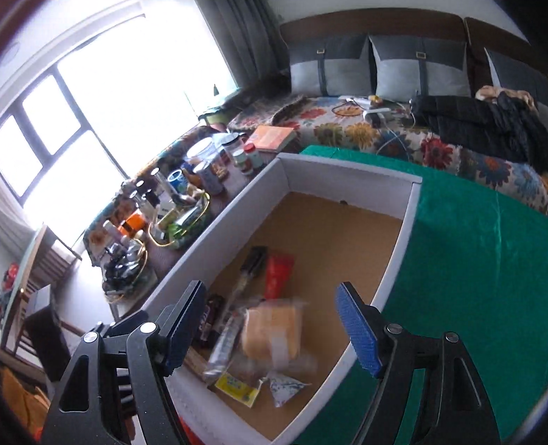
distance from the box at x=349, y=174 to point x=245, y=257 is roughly 263 mm
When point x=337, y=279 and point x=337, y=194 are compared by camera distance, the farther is point x=337, y=194.
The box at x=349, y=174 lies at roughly 383 mm from the camera.
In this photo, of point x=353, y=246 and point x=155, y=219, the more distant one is point x=155, y=219.
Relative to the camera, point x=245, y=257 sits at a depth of 440 mm.
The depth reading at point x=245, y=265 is 415 mm.
